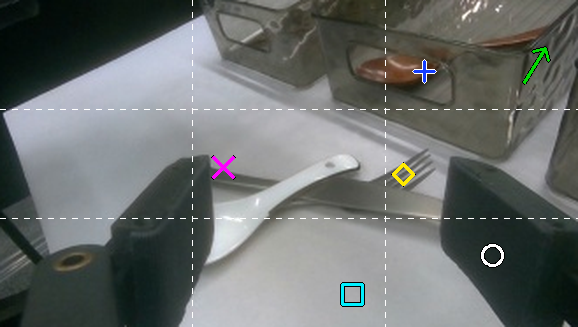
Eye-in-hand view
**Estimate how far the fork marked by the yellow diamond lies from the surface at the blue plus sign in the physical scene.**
10.4 cm.

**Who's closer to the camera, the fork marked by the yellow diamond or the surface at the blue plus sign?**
The fork marked by the yellow diamond.

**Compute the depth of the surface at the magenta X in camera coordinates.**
29.9 cm.

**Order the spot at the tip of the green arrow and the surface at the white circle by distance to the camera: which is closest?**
The surface at the white circle.

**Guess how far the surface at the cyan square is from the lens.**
19.7 cm.

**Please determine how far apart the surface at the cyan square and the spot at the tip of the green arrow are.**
16.4 cm.

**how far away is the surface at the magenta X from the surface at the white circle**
23.8 cm.

